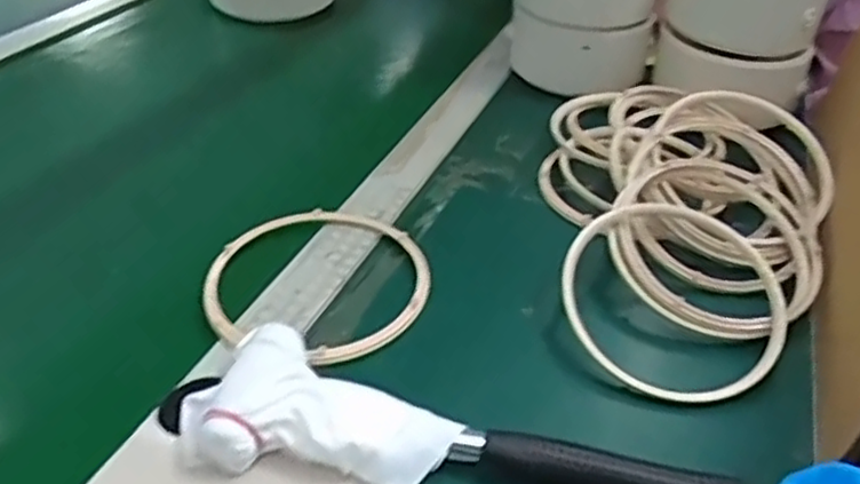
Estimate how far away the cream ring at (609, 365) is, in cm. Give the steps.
Edge pixels: (562, 304), (786, 304)
True size ≈ 14.0 cm
Apparent size = 786 − 562 = 224 px
Focal length ≈ 770 px
Distance = focal length × true size / apparent size = 770 × 14.0 / 224 = 48.1 cm
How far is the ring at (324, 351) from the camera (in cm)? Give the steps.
Edge pixels: (201, 288), (430, 288)
True size ≈ 14.5 cm
Apparent size = 430 − 201 = 229 px
Distance = focal length × true size / apparent size = 770 × 14.5 / 229 = 48.8 cm
